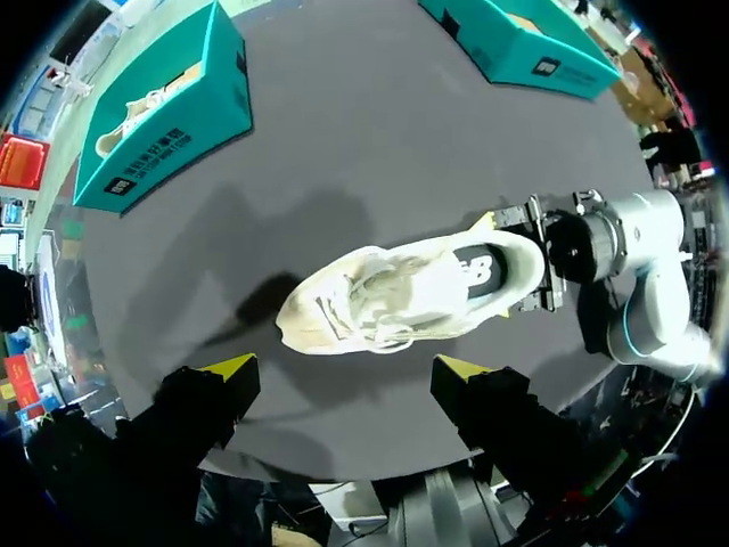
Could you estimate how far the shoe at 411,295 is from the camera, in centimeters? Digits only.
21
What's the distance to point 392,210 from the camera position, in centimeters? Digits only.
29
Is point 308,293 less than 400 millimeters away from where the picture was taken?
yes
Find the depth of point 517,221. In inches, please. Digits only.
9
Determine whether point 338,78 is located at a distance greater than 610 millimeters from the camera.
no
